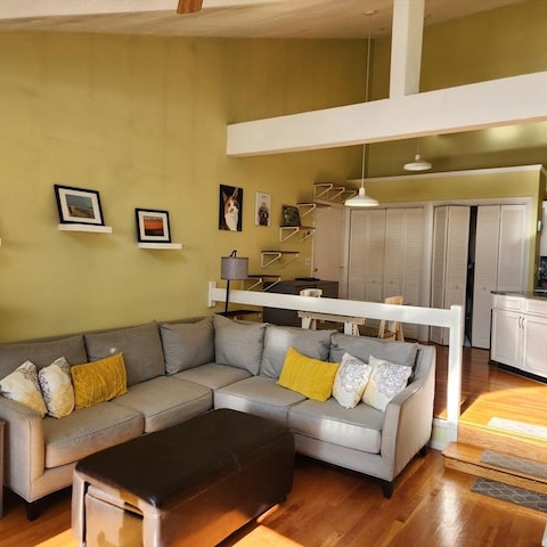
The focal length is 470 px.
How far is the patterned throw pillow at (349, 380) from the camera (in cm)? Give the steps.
Endpoints: (358, 359), (340, 405)
Real size: about 35.0 cm
Apparent size = sqrt((358 - 340)^2 + (405 - 359)^2) = 49 px
Distance = focal length * real size / apparent size = 470 * 35.0 / 49 = 335.7 cm
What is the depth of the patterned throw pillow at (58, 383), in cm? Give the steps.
Endpoints: (51, 362), (64, 416)
Real size: about 34.2 cm
Apparent size = sqrt((64 - 51)^2 + (416 - 362)^2) = 56 px
Distance = focal length * real size / apparent size = 470 * 34.2 / 56 = 287.0 cm
